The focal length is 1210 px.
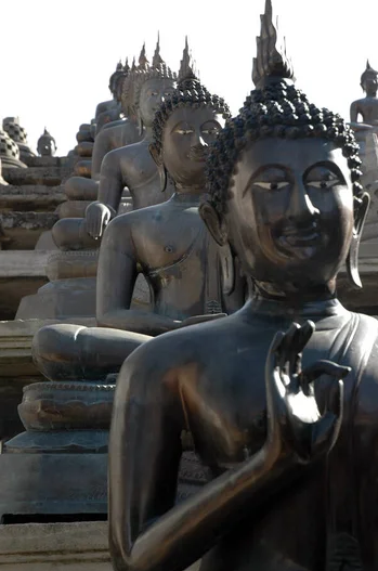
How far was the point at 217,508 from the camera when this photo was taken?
6.84 ft

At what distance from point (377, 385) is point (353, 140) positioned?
0.54 metres

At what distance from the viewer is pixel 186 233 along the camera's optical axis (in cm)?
532

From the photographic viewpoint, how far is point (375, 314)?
754 centimetres

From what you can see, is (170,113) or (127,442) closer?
(127,442)

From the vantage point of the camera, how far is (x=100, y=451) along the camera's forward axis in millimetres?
4730

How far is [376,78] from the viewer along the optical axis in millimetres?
17538

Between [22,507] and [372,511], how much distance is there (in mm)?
2557

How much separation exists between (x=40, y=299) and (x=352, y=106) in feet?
32.6

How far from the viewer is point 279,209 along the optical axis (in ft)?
7.44

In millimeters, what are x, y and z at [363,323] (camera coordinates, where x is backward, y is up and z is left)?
(-2324, -73, -336)

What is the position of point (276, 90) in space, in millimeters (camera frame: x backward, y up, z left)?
(-2516, 407, -183)

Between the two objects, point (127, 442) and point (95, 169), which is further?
point (95, 169)

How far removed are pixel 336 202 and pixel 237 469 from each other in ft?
1.83

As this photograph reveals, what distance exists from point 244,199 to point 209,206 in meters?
0.16

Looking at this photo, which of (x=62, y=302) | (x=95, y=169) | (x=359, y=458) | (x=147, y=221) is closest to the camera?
(x=359, y=458)

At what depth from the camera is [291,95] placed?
8.14 feet

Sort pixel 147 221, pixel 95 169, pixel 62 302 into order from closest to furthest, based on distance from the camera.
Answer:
pixel 147 221, pixel 62 302, pixel 95 169

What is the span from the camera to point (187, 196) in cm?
543

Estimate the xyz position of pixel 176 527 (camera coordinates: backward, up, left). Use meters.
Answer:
(-2.11, -0.42, 0.02)

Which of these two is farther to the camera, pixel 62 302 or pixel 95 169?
pixel 95 169

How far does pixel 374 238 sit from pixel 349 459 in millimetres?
5615

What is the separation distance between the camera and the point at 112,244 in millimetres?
5370
